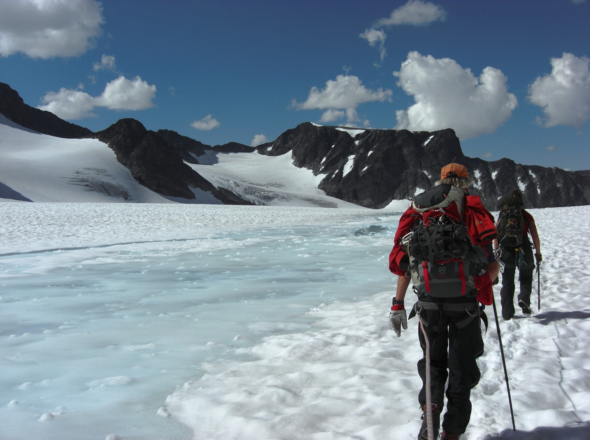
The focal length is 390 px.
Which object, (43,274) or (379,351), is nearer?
(379,351)

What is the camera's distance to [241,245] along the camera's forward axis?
556 inches

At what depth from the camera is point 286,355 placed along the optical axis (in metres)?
4.30

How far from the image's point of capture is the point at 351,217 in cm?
3481

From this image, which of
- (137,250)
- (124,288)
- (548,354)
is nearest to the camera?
(548,354)

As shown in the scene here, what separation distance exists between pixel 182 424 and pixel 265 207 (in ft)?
132

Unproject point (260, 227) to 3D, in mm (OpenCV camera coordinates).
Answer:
(-1898, 437, 21750)

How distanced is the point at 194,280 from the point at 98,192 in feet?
236

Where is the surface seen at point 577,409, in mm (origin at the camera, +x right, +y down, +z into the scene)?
(2187, 1468, 3035)

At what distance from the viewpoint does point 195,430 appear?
296 cm

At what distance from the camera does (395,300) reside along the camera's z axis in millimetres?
3020

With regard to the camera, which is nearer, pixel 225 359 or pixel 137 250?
pixel 225 359

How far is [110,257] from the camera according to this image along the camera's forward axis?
10969 millimetres

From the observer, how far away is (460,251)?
2510 millimetres

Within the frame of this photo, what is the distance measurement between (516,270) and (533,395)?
7.10m

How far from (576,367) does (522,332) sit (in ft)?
3.12

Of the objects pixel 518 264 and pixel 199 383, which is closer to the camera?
pixel 199 383

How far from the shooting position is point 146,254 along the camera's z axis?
11562mm

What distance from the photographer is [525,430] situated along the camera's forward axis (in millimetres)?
2777

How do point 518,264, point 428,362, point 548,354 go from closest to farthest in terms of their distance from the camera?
1. point 428,362
2. point 548,354
3. point 518,264

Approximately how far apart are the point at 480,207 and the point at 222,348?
3298 mm

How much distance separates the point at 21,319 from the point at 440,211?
588cm

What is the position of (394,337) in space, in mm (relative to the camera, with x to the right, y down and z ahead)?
(1209, 1433, 4781)
